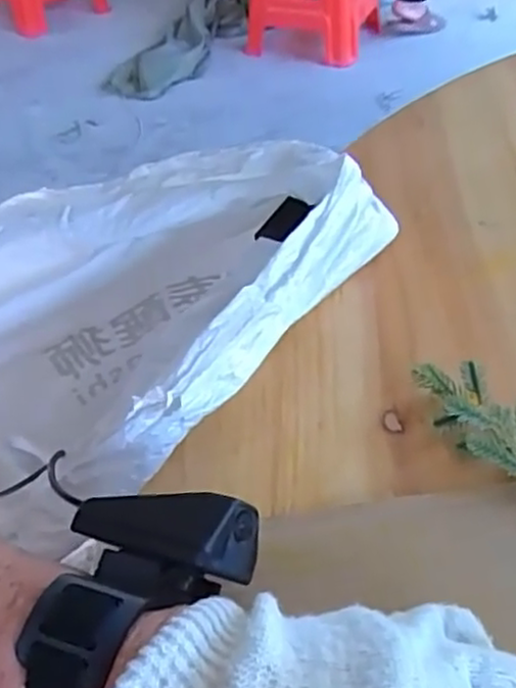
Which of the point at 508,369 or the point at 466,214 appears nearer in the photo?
the point at 508,369

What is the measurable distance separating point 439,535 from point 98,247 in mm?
310

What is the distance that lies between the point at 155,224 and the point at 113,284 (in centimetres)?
8.2

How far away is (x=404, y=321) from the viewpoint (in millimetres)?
419

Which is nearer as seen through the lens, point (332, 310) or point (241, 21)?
point (332, 310)

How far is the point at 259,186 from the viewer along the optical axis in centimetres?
48.1

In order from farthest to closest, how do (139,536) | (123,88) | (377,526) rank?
(123,88) → (377,526) → (139,536)

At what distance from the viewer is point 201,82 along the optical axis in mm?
2276

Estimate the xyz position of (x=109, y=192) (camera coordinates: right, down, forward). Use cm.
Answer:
(-11.4, -11.7, 56.6)

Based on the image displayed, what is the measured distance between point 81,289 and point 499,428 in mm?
323

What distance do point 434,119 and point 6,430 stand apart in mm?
427

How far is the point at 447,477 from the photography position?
0.335 m

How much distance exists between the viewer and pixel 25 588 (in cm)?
25.1

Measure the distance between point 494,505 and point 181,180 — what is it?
31.5 centimetres

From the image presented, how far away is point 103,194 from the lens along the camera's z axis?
22.54 inches

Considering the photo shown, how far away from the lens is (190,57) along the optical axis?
2.232 meters

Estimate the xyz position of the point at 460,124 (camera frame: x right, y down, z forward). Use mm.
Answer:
(150, -163, 554)

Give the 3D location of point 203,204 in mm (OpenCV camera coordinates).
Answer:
(-36, -93, 492)

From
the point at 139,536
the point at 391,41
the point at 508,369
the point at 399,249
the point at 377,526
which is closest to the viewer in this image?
the point at 139,536

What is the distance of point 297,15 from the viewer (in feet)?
7.565

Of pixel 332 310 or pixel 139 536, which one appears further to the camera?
pixel 332 310

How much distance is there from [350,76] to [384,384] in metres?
2.178

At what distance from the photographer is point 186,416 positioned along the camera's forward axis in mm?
339
